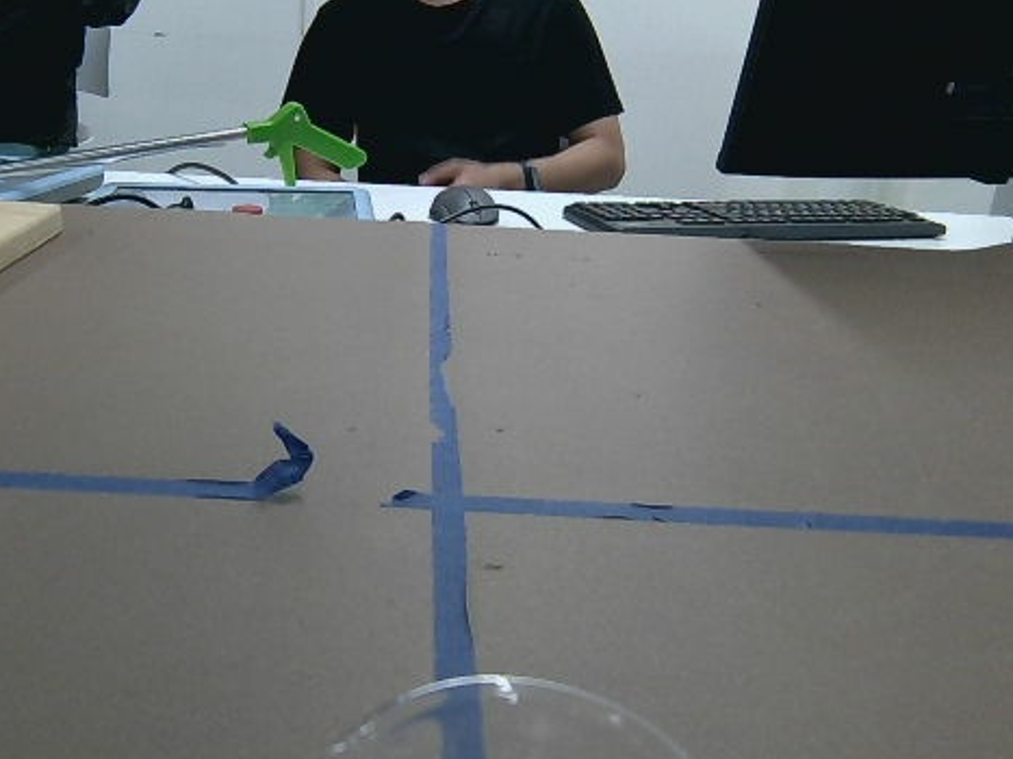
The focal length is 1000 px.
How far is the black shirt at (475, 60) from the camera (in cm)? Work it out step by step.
Real size ~ 51.5 cm
Edges: (287, 100), (595, 36)
Size in the image = sqrt((595 - 287)**2 + (100 - 36)**2) = 315 px
Distance = focal length * real size / size in the image = 1000 * 51.5 / 315 = 163.5 cm
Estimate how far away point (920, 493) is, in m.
0.344
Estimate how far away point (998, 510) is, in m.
0.335
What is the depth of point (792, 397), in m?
0.421
